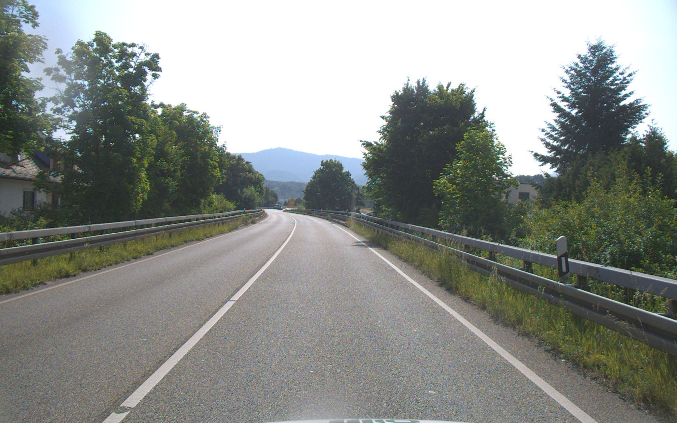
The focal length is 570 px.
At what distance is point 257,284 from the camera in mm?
11228

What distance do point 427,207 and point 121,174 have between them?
13643mm

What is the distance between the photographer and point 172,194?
29.4m

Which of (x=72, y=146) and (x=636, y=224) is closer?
(x=636, y=224)

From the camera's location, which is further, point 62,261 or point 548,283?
point 62,261

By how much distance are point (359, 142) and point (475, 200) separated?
11.9m

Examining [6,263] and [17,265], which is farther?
[17,265]

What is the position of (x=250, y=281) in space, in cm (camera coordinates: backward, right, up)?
(-1176, -193, -144)

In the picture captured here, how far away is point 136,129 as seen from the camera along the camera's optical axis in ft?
73.4

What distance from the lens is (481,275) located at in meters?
10.8

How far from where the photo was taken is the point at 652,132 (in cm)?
2859

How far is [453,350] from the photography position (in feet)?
21.1

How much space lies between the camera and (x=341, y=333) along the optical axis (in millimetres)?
6985

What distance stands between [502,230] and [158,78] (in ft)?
53.3

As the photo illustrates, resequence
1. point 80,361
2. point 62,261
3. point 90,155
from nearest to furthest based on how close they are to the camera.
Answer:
point 80,361, point 62,261, point 90,155

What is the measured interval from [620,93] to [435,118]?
64.3 ft

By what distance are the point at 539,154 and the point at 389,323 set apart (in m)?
40.8

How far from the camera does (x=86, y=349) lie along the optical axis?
6.16 m

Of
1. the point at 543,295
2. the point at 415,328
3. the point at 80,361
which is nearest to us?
the point at 80,361

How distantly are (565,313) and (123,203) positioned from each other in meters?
19.5

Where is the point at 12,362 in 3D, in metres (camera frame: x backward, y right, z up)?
(-5.63, -3.27, -1.46)

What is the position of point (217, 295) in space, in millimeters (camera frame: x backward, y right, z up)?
(-9902, -2211, -1452)

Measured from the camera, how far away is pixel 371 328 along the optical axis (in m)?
7.37
